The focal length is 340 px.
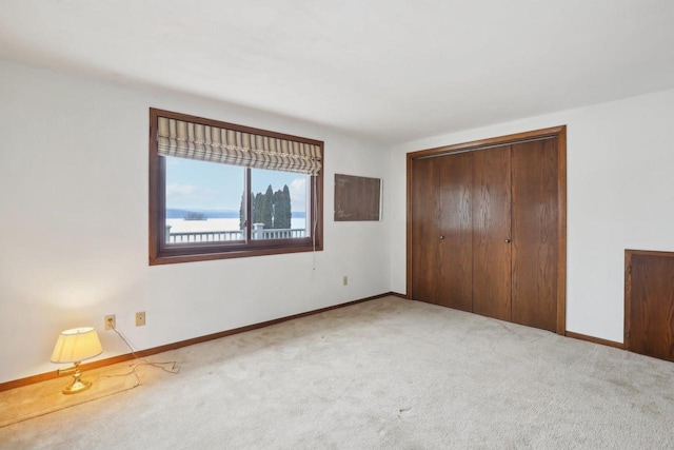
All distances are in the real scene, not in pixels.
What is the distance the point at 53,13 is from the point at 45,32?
0.25 meters

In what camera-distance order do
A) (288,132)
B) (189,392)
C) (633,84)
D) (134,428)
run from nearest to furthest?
(134,428)
(189,392)
(633,84)
(288,132)

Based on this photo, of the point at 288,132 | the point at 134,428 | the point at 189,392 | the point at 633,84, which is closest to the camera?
the point at 134,428

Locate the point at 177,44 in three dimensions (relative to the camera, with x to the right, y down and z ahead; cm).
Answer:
(-97, -110, 210)

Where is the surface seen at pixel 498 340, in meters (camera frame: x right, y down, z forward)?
(1.52, 1.09, 3.24)

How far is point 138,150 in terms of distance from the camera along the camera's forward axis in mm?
2838

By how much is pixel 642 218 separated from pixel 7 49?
484cm

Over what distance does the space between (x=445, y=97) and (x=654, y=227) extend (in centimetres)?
205

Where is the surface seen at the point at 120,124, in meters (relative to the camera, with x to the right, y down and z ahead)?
(-1.73, -0.80, 2.75)

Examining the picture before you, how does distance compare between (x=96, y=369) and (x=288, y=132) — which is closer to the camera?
(x=96, y=369)

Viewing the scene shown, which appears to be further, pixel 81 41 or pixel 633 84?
pixel 633 84

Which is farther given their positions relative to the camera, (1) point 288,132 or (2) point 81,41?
(1) point 288,132

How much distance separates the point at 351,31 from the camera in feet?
6.35

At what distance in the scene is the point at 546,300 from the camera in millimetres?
3566

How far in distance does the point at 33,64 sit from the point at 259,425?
9.22 ft

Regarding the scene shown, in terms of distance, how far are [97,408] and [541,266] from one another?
13.0 feet

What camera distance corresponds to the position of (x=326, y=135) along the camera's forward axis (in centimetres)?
420

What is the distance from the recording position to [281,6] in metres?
1.71

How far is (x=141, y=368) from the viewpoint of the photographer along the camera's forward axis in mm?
2652

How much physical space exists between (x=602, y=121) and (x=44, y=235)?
468cm

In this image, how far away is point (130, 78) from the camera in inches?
102

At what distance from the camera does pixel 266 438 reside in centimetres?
182

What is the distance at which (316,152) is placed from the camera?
4047 mm
